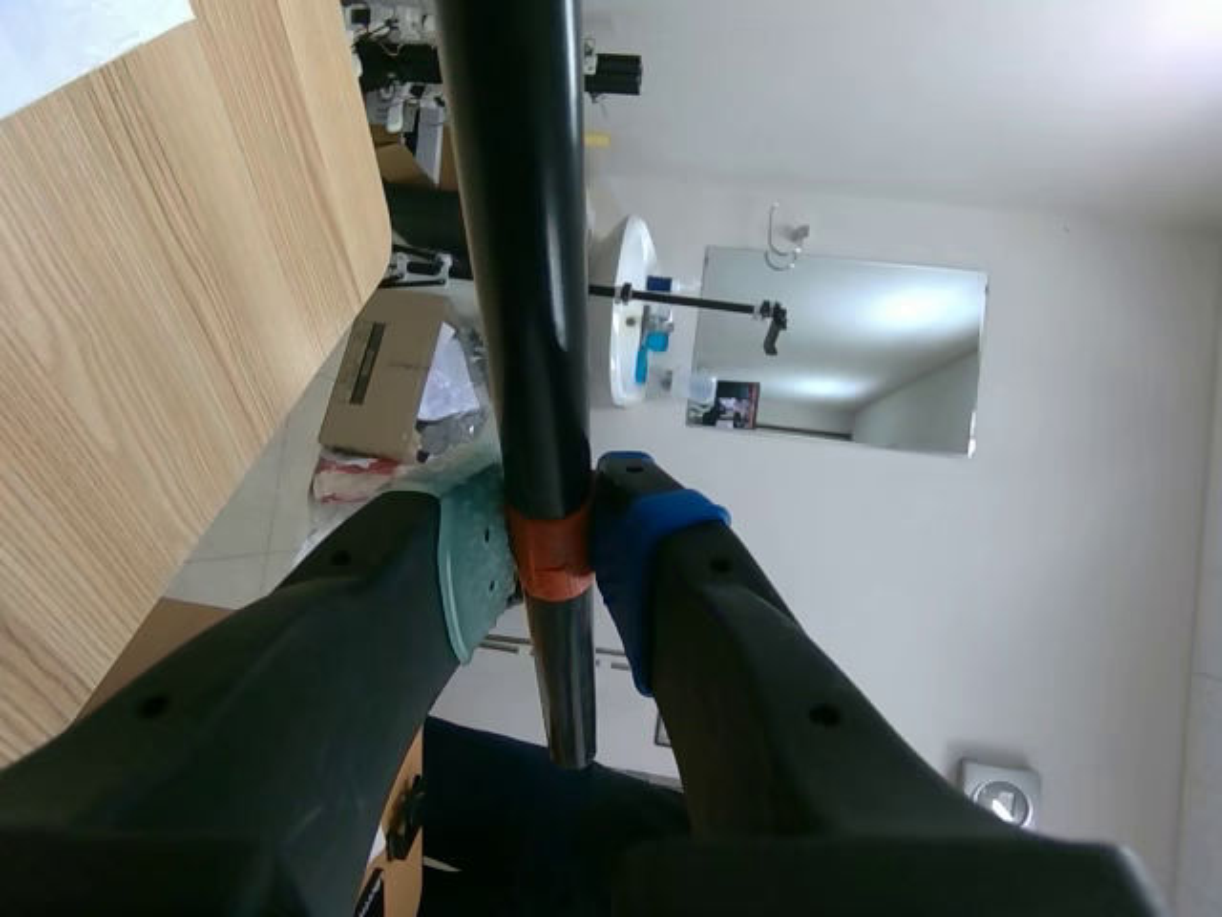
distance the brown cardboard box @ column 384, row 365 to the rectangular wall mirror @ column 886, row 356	1.511 m.
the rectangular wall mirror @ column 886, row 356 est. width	0.567 m.
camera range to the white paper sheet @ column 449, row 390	2.072 m.
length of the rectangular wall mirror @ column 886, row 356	0.878 m.
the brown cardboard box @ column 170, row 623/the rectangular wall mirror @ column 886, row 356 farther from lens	The rectangular wall mirror.
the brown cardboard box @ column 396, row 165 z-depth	2.057 m.
